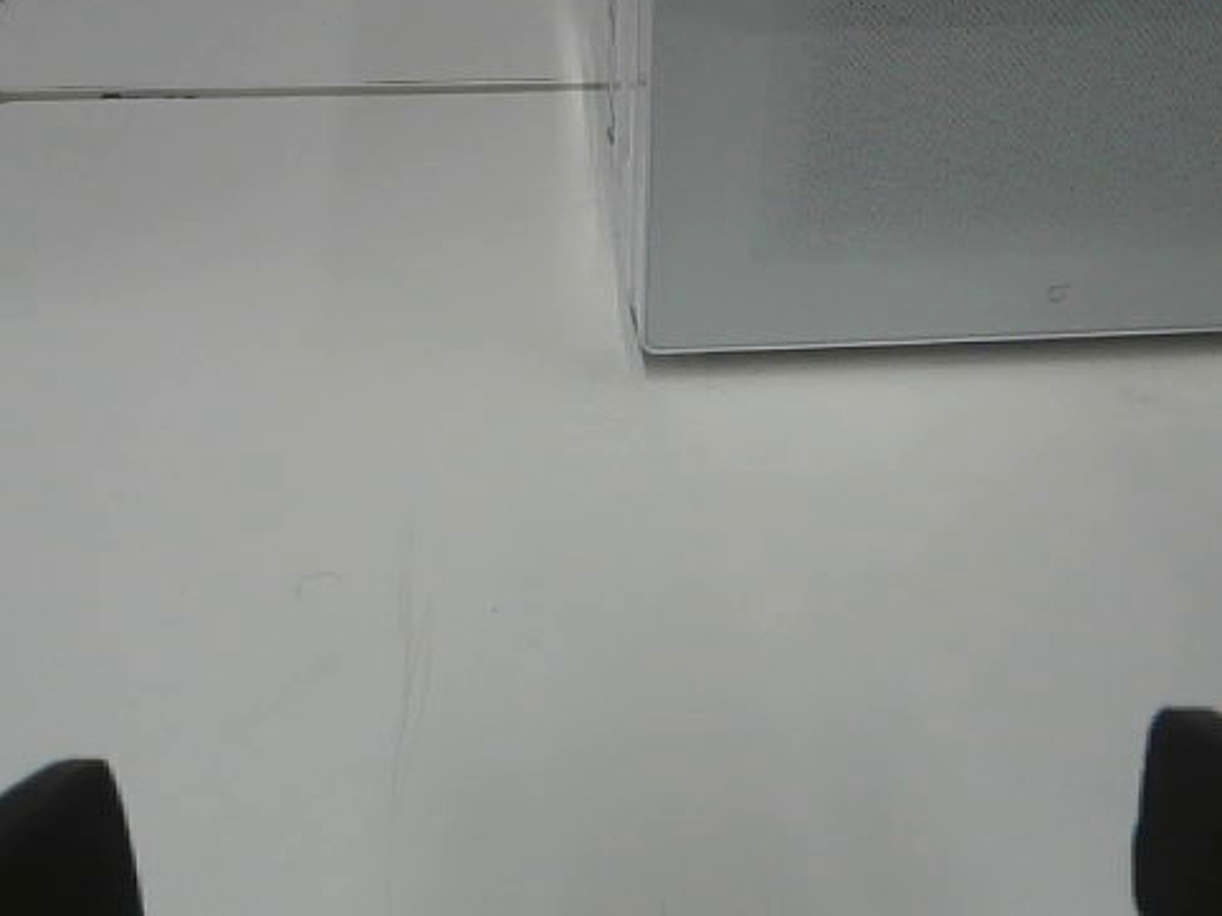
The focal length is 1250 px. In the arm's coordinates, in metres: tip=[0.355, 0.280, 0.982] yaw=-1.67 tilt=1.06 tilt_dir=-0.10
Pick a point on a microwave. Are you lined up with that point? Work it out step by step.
Microwave: pixel (861, 153)
Going straight down, the gripper lands: below the image
Gap right in the image: about 0.087 m
Gap up in the image: about 0.356 m
Image right, in the arm's axes = (cos(yaw), sin(yaw)) = (cos(-1.67), sin(-1.67)) = (-0.099, -0.995)
Image up, in the arm's axes = (-sin(yaw), cos(yaw)) = (0.995, -0.099)
Move = gap right * image right + gap up * image up = 0.087 * (-0.099, -0.995) + 0.356 * (0.995, -0.099) = (0.346, -0.122) m
New position = tip + move = (0.355, 0.280) + (0.346, -0.122) = (0.701, 0.158) m
Distance to move = sqrt(0.346^2 + (-0.122)^2) = 0.367 m
Lined up (within 0.02 m)? 0.367 >= 0.02, so no
